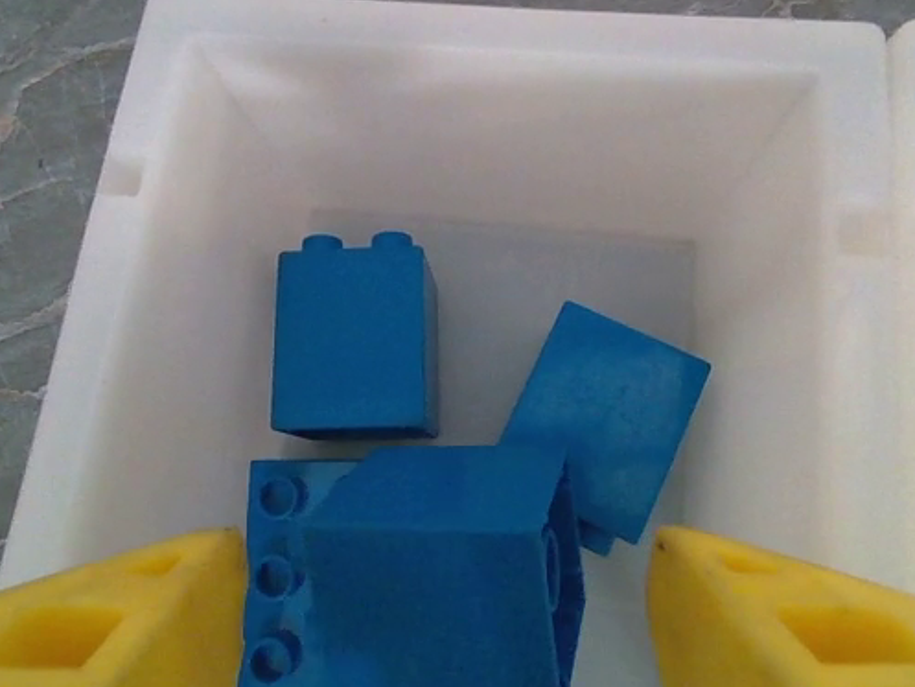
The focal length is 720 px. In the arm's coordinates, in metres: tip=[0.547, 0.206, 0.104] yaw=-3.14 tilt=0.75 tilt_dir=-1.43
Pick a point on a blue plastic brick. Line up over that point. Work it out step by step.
Blue plastic brick: pixel (439, 593)
Where the gripper would land: (458, 557)
Gap right in the image ≈ -0.003 m
Gap up in the image ≈ -0.005 m
Image right, in the arm's axes = (cos(yaw), sin(yaw)) = (cos(-3.14), sin(-3.14)) = (-1.000, -0.002)
Image up, in the arm's axes = (-sin(yaw), cos(yaw)) = (0.002, -1.000)
Move = gap right × image right + gap up × image up = -0.003 × (-1.000, -0.002) + (-0.005) × (0.002, -1.000) = (0.003, 0.005) m
Goal = tip + move = (0.547, 0.206) + (0.003, 0.005) = (0.550, 0.211) m
Distance to move = √(0.003² + 0.005²) = 0.006 m
Lined up already (within 0.02 m)? 0.006 < 0.02, so yes
